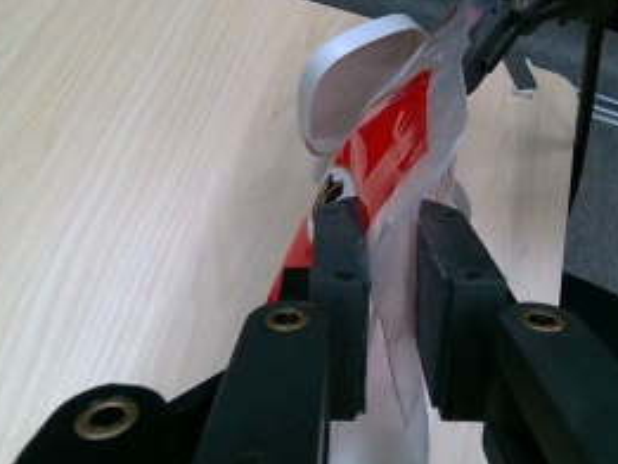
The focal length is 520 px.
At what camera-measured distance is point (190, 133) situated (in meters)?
0.426

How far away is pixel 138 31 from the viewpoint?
468mm

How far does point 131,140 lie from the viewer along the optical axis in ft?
1.379

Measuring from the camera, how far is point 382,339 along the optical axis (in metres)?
0.105

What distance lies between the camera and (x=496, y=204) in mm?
412

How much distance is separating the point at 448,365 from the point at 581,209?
3.952 feet

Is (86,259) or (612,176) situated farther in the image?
(612,176)

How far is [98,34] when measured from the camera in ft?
1.523

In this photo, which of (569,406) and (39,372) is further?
(39,372)

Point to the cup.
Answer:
(353, 67)

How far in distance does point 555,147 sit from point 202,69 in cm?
31.6

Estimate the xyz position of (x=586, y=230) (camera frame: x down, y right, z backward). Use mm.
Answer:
(-3, 622, -1103)

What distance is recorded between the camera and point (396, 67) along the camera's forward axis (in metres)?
0.272

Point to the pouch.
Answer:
[408, 138]

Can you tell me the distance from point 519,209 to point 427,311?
35.3cm

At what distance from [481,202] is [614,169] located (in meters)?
0.978

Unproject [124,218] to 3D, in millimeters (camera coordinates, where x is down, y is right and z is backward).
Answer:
(-9, -135, -391)

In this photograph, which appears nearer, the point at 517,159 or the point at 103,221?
the point at 103,221

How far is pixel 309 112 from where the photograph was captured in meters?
0.257
